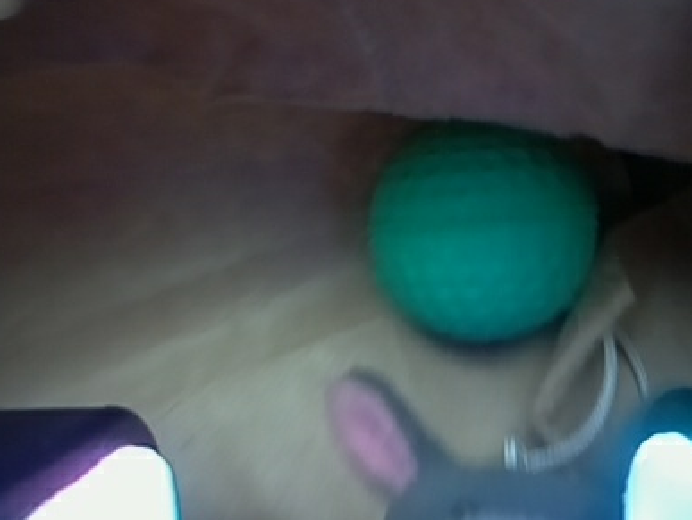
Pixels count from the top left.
depth to the surface at (106, 9) = 7 cm
range to the surface at (506, 472) = 10 cm
range to the surface at (626, 288) = 12 cm
estimated depth of the surface at (67, 165) = 11 cm
